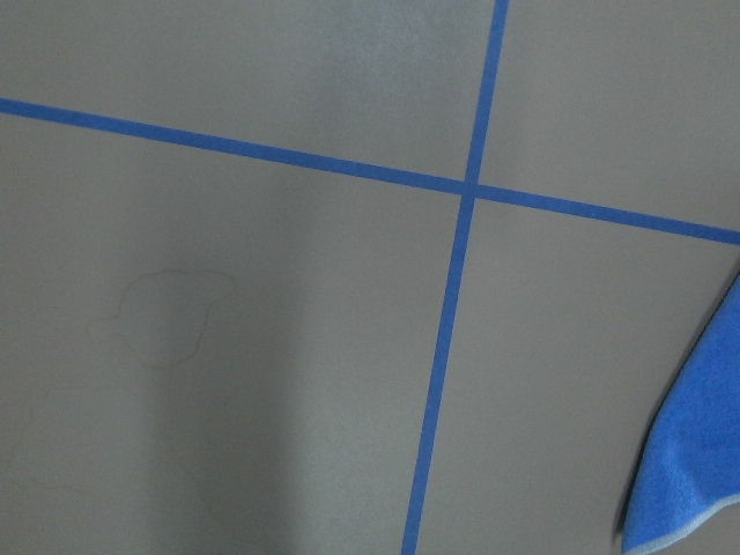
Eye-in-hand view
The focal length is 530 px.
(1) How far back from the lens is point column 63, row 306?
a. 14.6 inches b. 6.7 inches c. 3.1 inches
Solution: a. 14.6 inches
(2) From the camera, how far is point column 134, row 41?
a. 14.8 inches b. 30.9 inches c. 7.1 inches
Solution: a. 14.8 inches
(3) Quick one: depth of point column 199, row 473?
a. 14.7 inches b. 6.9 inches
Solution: a. 14.7 inches
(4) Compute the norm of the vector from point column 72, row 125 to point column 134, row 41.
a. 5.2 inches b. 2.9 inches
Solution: b. 2.9 inches
